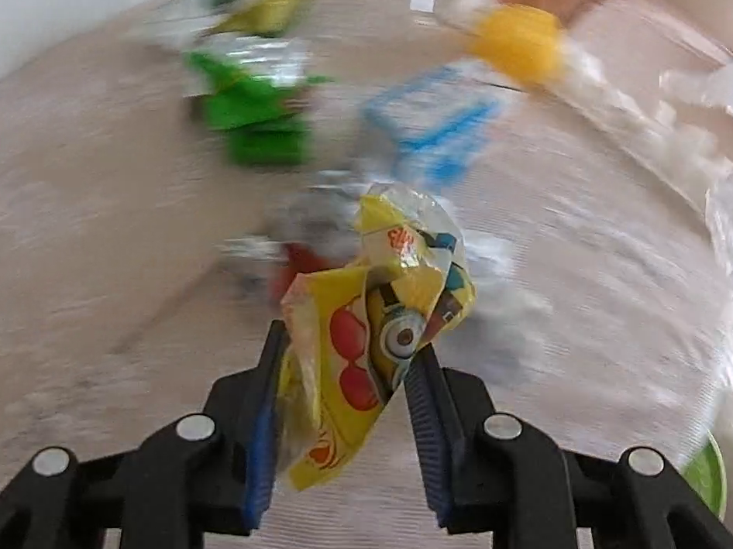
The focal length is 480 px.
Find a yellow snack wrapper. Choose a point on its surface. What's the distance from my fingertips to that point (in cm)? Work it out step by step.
Where the fingertips would meet: pixel (343, 351), depth ~ 13.1 cm
Yellow snack wrapper: pixel (356, 322), depth ~ 9.9 cm
Ahead = object depth - fingertip depth = 9.9 - 13.1 = -3.2 cm
Right of the fingertips ~ 0.3 cm
Down from the fingertips ~ -1.5 cm
Straight-line distance = sqrt(ahead**2 + right**2 + down**2) = sqrt((-3.2)**2 + 0.3**2 + (-1.5)**2) = 3.5 cm
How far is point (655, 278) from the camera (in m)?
0.293
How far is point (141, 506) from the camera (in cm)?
5.6
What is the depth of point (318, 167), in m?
0.304
